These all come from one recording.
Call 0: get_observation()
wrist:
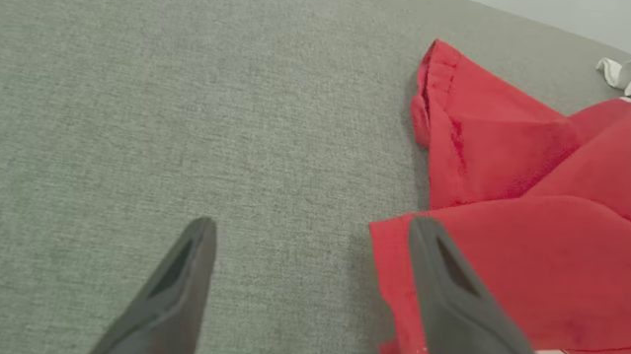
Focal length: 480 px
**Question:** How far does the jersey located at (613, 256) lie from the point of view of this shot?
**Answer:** Roughly 19.5 centimeters.

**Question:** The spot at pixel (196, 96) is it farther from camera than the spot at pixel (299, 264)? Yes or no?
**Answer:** Yes.

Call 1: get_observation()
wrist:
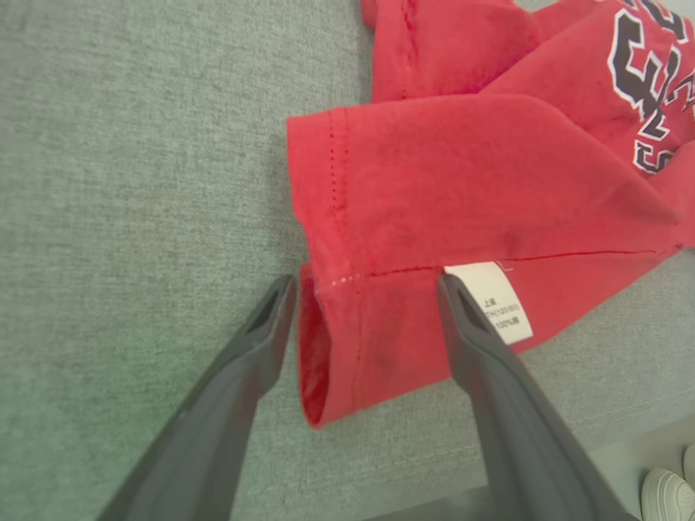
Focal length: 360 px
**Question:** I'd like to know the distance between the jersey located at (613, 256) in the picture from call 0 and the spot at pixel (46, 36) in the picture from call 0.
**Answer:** Roughly 26.7 centimeters.

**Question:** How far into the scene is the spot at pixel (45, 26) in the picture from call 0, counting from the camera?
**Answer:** Roughly 22.5 centimeters.

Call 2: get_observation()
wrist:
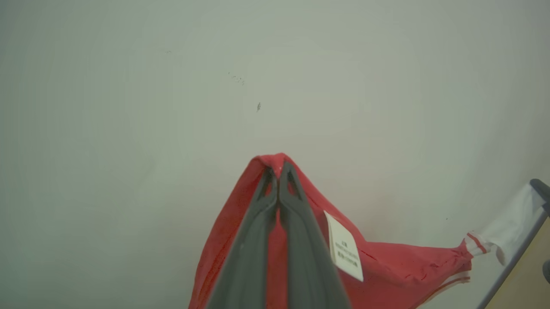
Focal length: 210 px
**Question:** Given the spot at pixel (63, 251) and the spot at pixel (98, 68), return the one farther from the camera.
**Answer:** The spot at pixel (63, 251).

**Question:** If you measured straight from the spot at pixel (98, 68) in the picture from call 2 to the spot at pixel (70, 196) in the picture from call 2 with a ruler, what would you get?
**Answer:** Roughly 12.8 centimeters.

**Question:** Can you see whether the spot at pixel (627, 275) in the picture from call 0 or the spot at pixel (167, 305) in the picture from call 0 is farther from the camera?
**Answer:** The spot at pixel (627, 275) in the picture from call 0.

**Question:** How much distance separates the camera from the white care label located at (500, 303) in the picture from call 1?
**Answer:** Roughly 12.9 centimeters.

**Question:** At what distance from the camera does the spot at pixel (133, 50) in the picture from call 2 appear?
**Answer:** Roughly 18.3 centimeters.

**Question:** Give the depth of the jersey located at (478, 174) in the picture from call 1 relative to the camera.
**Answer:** Roughly 12.7 centimeters.

